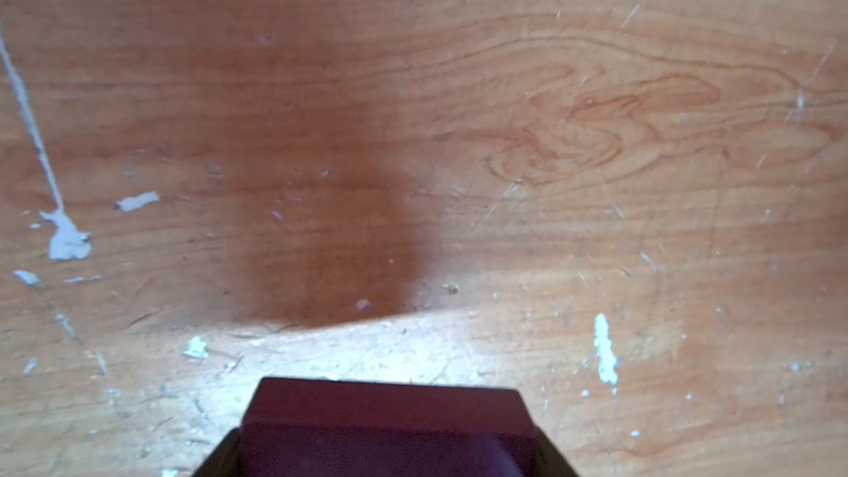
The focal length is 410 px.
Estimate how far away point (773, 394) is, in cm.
16.5
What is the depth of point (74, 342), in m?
0.11
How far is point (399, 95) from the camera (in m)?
0.11
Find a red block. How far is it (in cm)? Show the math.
Position in the image: (371, 463)
Edges: (242, 456), (529, 470)
Size in pixels = sqrt((529 - 242)^2 + (470 - 456)^2) = 287 px
Actual size ≈ 5.7 cm
Distance = focal length * actual size / size in pixels = 410 * 5.7 / 287 = 8.1 cm
